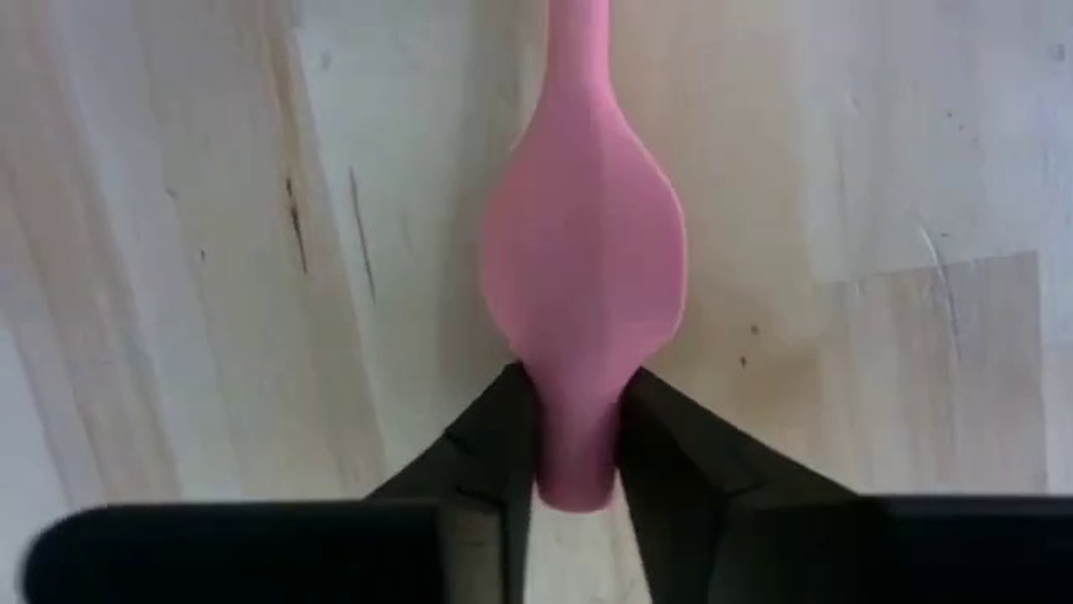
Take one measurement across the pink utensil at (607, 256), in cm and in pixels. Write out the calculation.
Physical span ≈ 3.2 cm
Opposite edges: (483, 256), (684, 256)
Apparent span = 684 − 483 = 201 px
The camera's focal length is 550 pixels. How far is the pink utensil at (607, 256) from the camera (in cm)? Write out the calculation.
Distance from the camera = focal length × physical span / apparent span = 550 × 3.2 / 201 = 8.8 cm
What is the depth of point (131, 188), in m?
0.093
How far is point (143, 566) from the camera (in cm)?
3.4
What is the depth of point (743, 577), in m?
0.057
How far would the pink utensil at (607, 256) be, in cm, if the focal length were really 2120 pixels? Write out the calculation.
Distance from the camera = focal length × physical span / apparent span = 2120 × 3.2 / 201 = 33.8 cm
